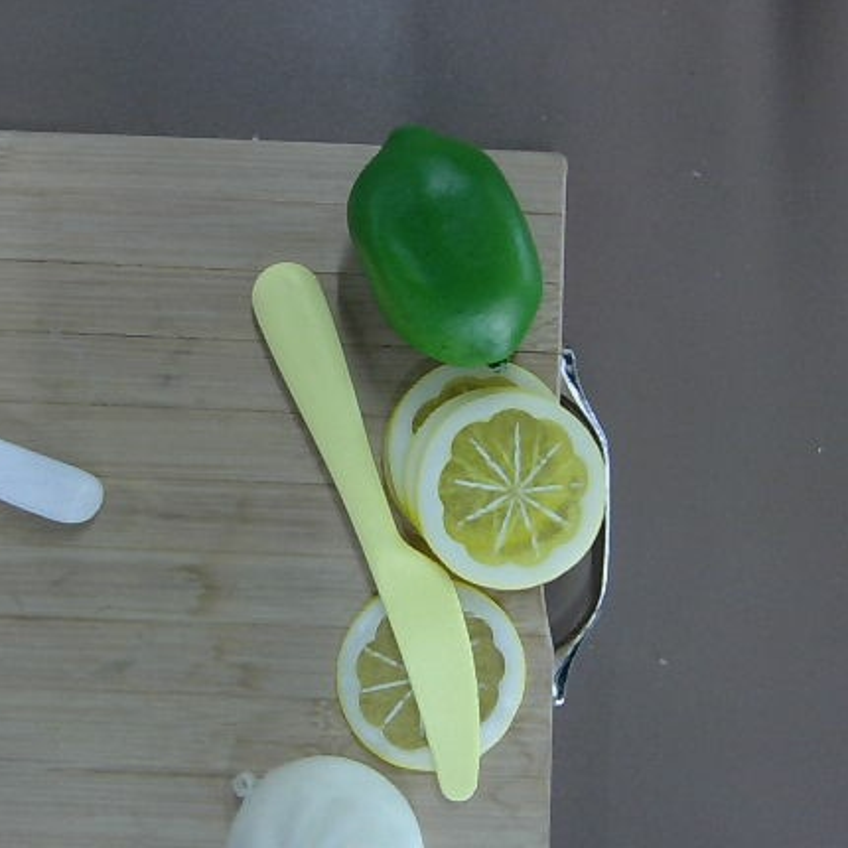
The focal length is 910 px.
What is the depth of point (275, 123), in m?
0.308
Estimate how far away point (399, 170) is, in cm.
25.1
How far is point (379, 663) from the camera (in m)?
0.282
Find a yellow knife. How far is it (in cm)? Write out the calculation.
Location: (296, 324)
Edges: (280, 262), (478, 767)
Size in pixels = sqrt((478 - 280)^2 + (767 - 262)^2) = 542 px
Actual size: about 16.8 cm
Distance = focal length * actual size / size in pixels = 910 * 16.8 / 542 = 28.2 cm
